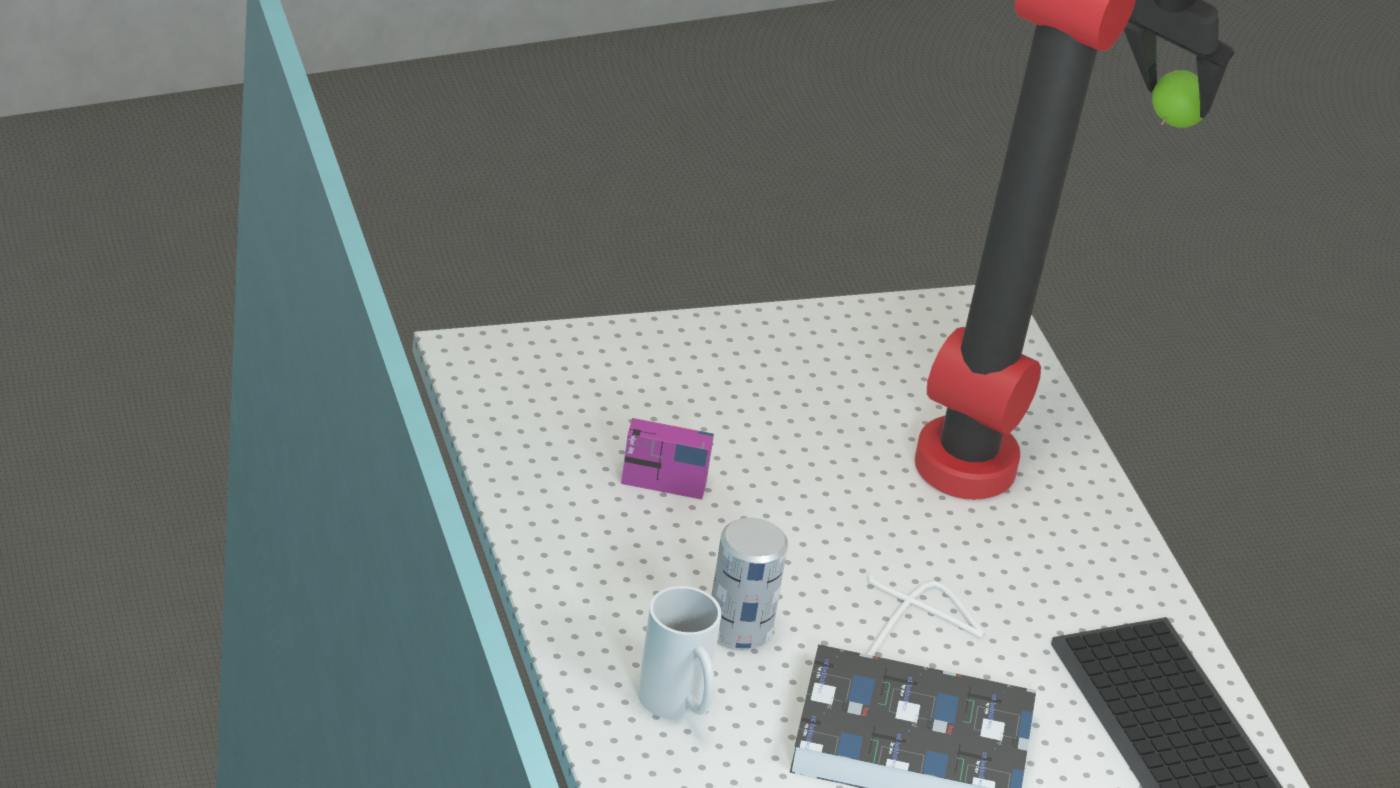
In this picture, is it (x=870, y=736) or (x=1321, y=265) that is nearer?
(x=870, y=736)

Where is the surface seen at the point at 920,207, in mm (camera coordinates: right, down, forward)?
(368, -311, 5569)

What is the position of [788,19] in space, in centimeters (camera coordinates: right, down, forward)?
(15.9, -67.2, 598.7)

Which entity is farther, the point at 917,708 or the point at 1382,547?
the point at 1382,547

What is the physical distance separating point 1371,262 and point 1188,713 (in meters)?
2.473

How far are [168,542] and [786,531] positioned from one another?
1.508m

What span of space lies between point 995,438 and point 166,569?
157.2 centimetres

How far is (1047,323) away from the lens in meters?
5.353

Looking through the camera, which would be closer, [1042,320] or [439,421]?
[439,421]

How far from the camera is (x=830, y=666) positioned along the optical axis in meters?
3.237

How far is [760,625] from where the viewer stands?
3.274 m

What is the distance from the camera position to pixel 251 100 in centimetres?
334.7

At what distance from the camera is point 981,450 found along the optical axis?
3.503 metres

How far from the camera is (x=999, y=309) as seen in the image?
11.141ft

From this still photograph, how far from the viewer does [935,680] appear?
323.9 centimetres

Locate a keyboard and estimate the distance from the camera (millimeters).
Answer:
[1161,708], 3273 millimeters

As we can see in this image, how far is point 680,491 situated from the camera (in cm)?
346.4

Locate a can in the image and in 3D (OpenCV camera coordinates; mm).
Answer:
(749, 581), at (48, 182, 3233)

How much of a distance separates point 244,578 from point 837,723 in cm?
80.1
